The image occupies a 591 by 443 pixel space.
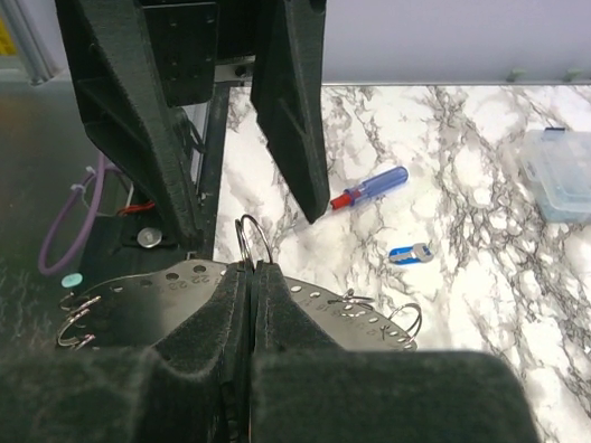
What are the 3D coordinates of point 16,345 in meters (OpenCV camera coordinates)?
(-0.294, 0.131, 0.447)

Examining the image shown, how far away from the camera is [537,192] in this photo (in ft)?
1.933

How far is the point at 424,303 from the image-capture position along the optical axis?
49.2 cm

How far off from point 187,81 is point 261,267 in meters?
0.104

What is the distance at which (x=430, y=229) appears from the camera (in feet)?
1.824

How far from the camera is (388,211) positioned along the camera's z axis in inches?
22.50

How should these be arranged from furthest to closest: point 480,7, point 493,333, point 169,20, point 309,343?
1. point 480,7
2. point 493,333
3. point 169,20
4. point 309,343

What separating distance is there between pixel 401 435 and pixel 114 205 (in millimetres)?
594

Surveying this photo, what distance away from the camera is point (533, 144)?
1.991 ft

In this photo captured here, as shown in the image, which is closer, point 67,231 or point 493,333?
point 493,333

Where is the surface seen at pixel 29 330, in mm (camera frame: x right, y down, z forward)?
(-287, 118, 458)

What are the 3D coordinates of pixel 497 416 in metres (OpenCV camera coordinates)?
(0.015, 0.014, 0.032)

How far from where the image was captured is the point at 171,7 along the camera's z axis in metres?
0.164

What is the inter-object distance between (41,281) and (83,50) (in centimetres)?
42.4

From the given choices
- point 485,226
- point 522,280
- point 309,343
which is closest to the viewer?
point 309,343

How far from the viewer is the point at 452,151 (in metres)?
0.645

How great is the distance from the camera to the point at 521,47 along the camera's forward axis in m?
0.761

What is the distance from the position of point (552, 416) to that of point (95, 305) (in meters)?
0.442

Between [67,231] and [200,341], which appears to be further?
[67,231]

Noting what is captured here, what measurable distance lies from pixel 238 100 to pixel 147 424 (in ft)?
2.355

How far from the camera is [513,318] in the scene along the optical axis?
1.587 feet

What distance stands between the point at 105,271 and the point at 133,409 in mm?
521

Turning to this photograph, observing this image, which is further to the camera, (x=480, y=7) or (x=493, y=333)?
(x=480, y=7)
